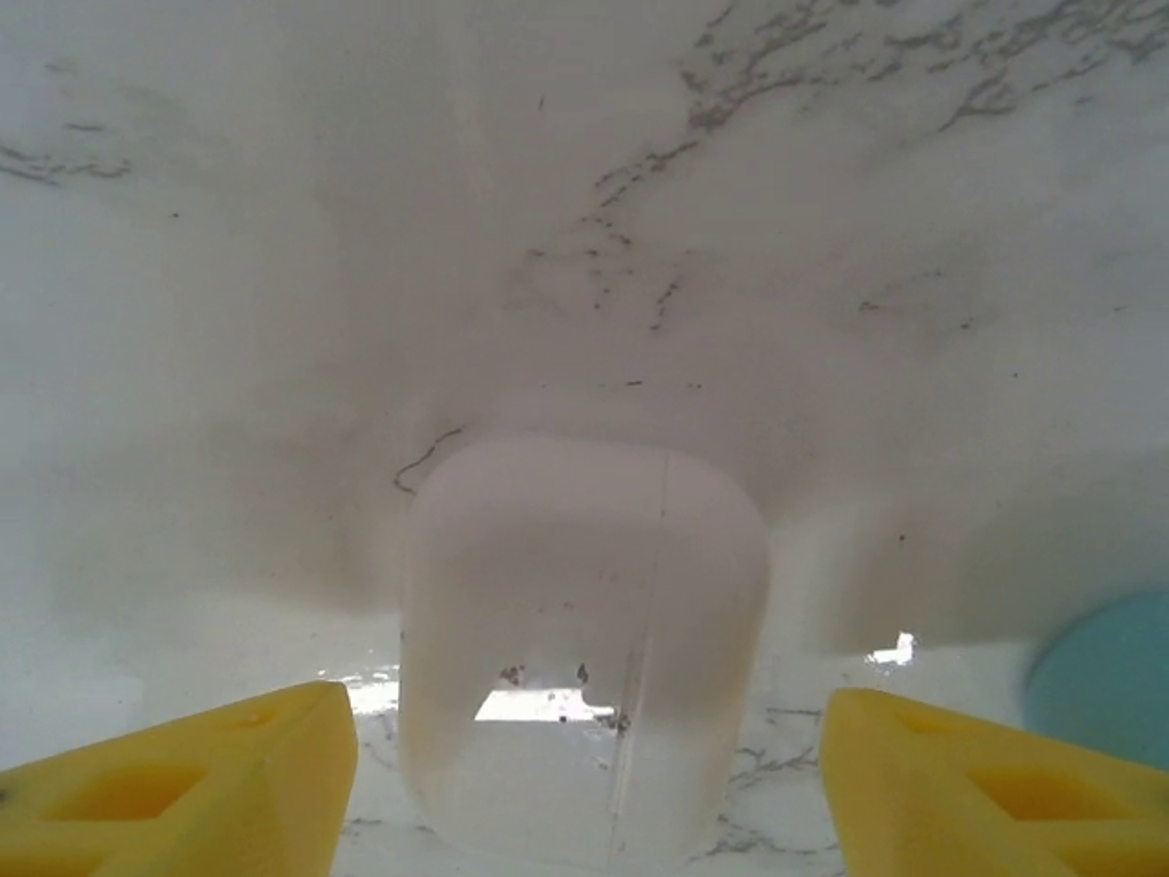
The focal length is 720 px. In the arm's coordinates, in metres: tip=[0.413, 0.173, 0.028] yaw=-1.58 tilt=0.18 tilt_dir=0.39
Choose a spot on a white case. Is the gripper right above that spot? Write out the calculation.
White case: pixel (585, 640)
Going straight down, the gripper lands at: (595, 709)
Offset right in the image ≈ -0.001 m
Offset up in the image ≈ 0.013 m
Image right, in the arm's axes = (cos(yaw), sin(yaw)) = (cos(-1.58), sin(-1.58)) = (-0.009, -1.000)
Image up, in the arm's axes = (-sin(yaw), cos(yaw)) = (1.000, -0.009)
Move = offset right * image right + offset up * image up = -0.001 * (-0.009, -1.000) + 0.013 * (1.000, -0.009) = (0.013, 0.001) m
New position = tip + move = (0.413, 0.173) + (0.013, 0.001) = (0.426, 0.174) m
Distance to move = sqrt(0.013^2 + 0.001^2) = 0.013 m
Lined up (within 0.02 m)? 0.013 < 0.02, so yes
